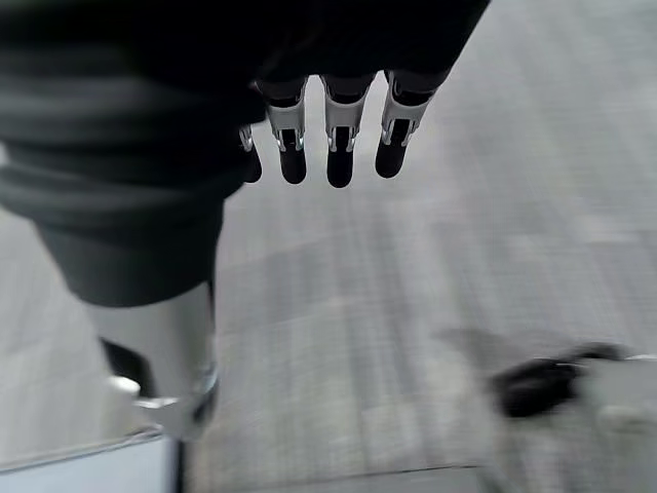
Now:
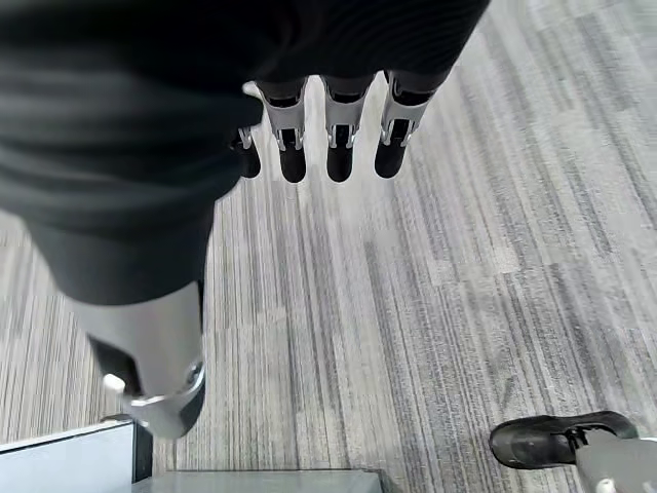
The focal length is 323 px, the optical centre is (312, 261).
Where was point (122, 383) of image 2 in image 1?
on the gripper
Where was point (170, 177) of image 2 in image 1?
on the gripper
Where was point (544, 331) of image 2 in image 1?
out of view
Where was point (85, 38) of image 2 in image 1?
on the gripper
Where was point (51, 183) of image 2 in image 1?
on the gripper
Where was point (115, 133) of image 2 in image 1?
on the gripper
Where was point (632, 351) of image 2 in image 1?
out of view
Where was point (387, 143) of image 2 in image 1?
on the gripper
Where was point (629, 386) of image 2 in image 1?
out of view
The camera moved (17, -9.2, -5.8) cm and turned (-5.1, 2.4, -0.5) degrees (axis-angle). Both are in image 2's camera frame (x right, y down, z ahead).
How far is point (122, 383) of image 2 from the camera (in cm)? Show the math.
In image 1: it moves with the camera, so can't triangulate
Estimated depth ≈ 7.1 cm
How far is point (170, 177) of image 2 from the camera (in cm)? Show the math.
In image 1: it moves with the camera, so can't triangulate
Estimated depth ≈ 5.5 cm
